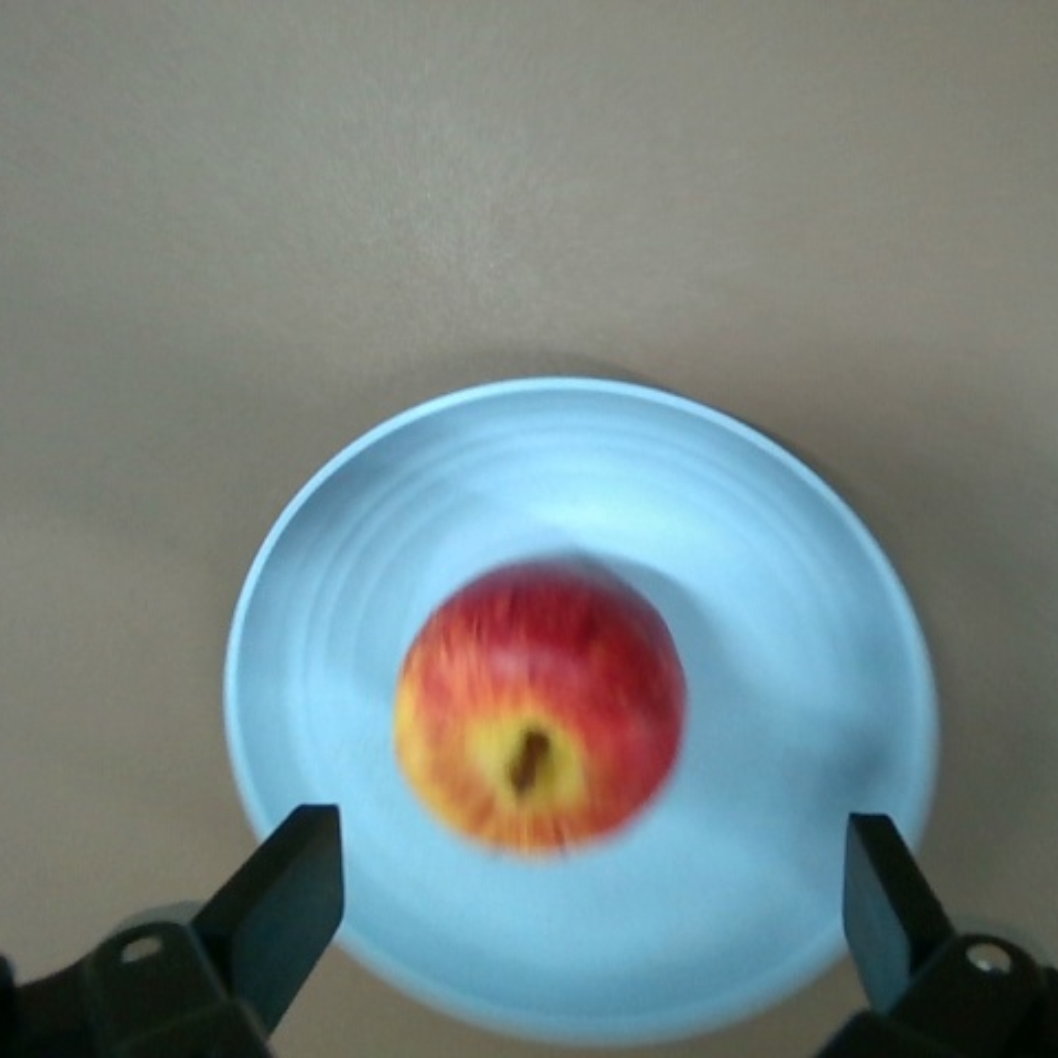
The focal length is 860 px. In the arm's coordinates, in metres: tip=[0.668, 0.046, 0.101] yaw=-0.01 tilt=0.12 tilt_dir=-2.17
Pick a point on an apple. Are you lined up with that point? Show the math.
Apple: pixel (541, 708)
Going straight down, the gripper lands at: (616, 767)
Gap right in the image: about -0.017 m
Gap up in the image: about 0.016 m
Image right, in the arm's axes = (cos(yaw), sin(yaw)) = (cos(-0.01), sin(-0.01)) = (1.000, -0.010)
Image up, in the arm's axes = (-sin(yaw), cos(yaw)) = (0.010, 1.000)
Move = gap right * image right + gap up * image up = -0.017 * (1.000, -0.010) + 0.016 * (0.010, 1.000) = (-0.017, 0.016) m
Goal = tip + move = (0.668, 0.046) + (-0.017, 0.016) = (0.651, 0.062) m
Length of the move = sqrt((-0.017)^2 + 0.016^2) = 0.023 m
Lined up (within 0.02 m)? 0.023 >= 0.02, so no
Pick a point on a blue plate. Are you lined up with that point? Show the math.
Blue plate: pixel (794, 574)
Going straight down, the gripper lands at: (616, 767)
Gap right in the image: about 0.046 m
Gap up in the image: about 0.035 m
Image right, in the arm's axes = (cos(yaw), sin(yaw)) = (cos(-0.01), sin(-0.01)) = (1.000, -0.010)
Image up, in the arm's axes = (-sin(yaw), cos(yaw)) = (0.010, 1.000)
Move = gap right * image right + gap up * image up = 0.046 * (1.000, -0.010) + 0.035 * (0.010, 1.000) = (0.046, 0.035) m
Goal = tip + move = (0.668, 0.046) + (0.046, 0.035) = (0.714, 0.081) m
Length of the move = sqrt(0.046^2 + 0.035^2) = 0.058 m
Lined up (within 0.02 m)? 0.058 >= 0.02, so no
